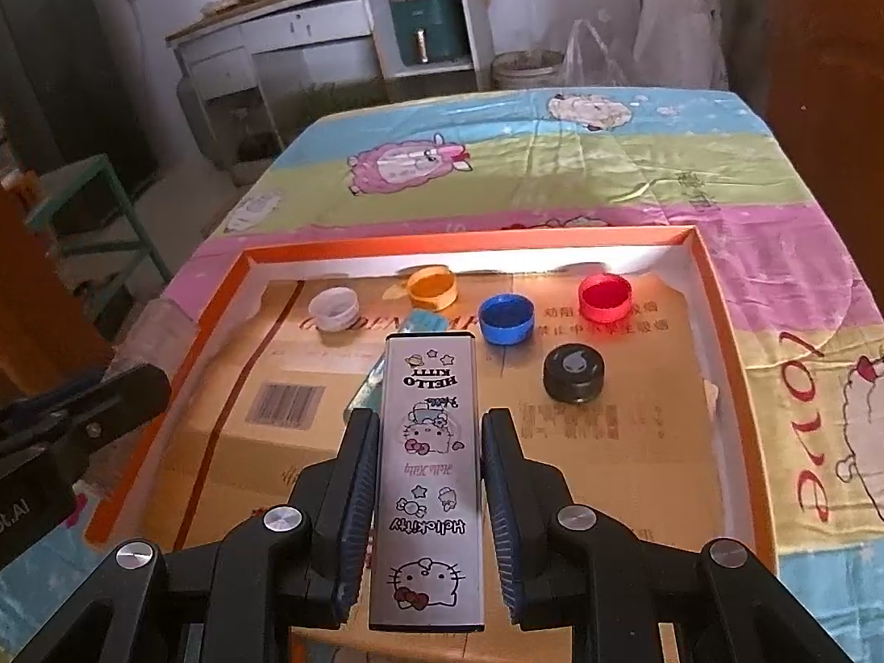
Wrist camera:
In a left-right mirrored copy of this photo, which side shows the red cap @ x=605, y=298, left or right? Left.
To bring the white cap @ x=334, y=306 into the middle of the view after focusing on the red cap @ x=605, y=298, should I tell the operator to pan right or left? Left.
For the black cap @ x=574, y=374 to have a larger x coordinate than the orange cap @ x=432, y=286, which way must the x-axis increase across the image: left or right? Right.
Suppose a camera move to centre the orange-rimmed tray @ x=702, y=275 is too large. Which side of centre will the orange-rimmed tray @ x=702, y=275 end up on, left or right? Left.
